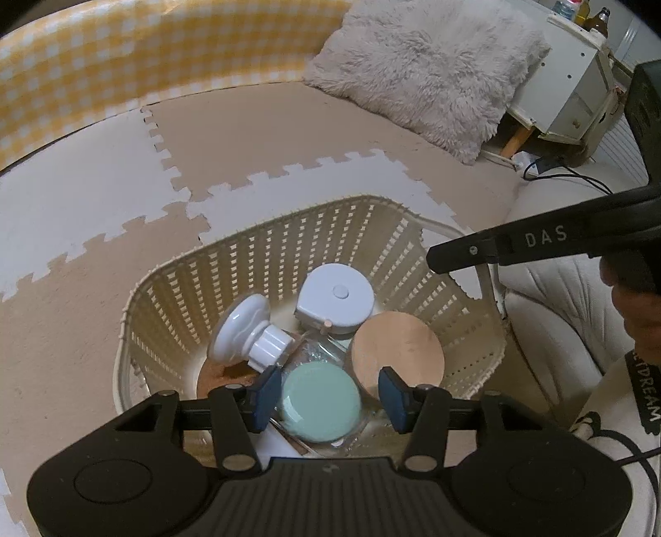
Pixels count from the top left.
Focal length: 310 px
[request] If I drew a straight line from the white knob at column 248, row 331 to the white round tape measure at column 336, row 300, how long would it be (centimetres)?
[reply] Roughly 7 cm.
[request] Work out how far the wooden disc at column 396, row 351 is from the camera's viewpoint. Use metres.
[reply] Roughly 0.20 m.
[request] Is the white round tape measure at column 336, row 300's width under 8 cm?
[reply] Yep.
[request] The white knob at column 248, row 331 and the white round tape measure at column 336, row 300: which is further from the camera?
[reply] The white round tape measure.
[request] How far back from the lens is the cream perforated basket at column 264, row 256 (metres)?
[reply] Roughly 0.18 m.
